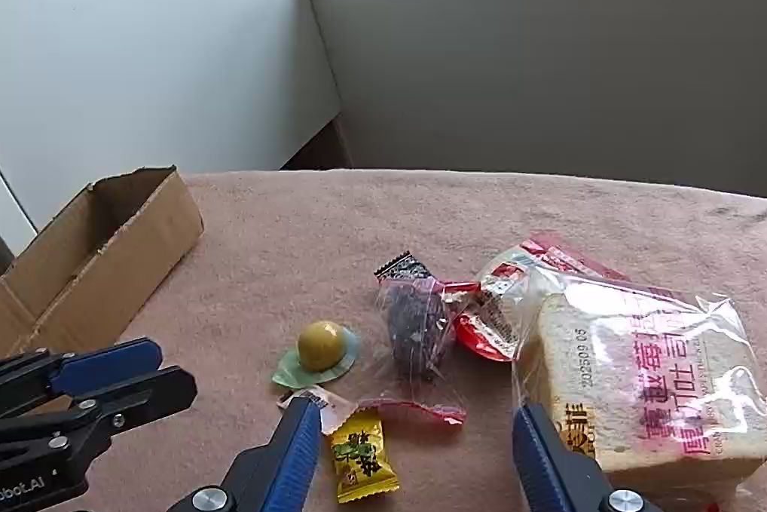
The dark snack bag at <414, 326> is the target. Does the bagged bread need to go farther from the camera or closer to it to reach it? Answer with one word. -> Farther
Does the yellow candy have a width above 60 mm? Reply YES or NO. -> NO
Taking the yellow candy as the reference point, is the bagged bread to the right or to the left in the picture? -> Right
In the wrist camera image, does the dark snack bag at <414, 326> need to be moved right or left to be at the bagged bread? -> Right
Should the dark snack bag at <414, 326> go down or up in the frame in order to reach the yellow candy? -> Down
